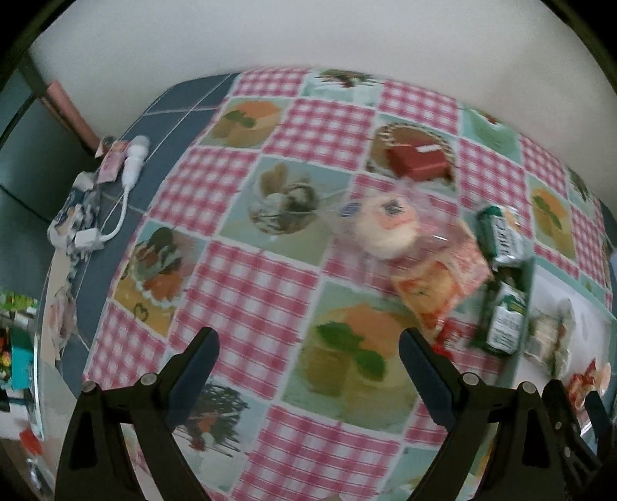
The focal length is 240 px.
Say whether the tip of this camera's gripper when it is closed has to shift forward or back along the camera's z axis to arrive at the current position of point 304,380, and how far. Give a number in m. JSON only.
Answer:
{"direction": "forward", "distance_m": 0.054}

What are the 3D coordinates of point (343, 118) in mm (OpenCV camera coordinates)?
(49, -201, 278)

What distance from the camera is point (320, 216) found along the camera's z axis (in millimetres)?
235

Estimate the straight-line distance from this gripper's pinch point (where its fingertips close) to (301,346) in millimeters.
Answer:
74

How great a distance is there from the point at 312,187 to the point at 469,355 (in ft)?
0.773

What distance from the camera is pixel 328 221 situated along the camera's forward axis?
217 millimetres

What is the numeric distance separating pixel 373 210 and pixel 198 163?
24.8 cm

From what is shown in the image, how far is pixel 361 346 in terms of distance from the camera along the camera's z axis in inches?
7.46

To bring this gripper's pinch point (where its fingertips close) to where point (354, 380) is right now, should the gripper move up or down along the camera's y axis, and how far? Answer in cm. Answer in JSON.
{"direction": "down", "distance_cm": 6.3}

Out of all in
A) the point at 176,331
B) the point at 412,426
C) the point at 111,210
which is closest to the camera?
the point at 412,426

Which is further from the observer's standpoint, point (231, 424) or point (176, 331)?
point (176, 331)

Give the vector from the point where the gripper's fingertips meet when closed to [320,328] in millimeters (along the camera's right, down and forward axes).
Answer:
(12, 20, 68)

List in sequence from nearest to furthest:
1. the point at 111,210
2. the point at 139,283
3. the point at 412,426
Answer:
the point at 412,426 < the point at 139,283 < the point at 111,210

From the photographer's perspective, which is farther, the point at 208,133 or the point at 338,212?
the point at 208,133

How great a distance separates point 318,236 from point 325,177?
74 mm

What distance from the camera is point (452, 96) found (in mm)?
276

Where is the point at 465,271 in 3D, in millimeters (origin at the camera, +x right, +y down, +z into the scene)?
(132, 6, 166)

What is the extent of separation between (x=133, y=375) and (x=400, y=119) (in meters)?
0.471

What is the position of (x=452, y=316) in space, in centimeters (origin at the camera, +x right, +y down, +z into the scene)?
(13.4, 4.8, 18.7)

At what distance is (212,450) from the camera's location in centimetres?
16.4

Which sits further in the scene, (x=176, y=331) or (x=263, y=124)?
(x=263, y=124)

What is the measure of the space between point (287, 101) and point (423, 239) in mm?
280

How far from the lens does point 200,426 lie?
0.572 feet

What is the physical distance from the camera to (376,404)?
171 mm

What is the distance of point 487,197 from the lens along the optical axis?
0.728ft

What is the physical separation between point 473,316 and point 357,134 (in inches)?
9.89

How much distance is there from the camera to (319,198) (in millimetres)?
242
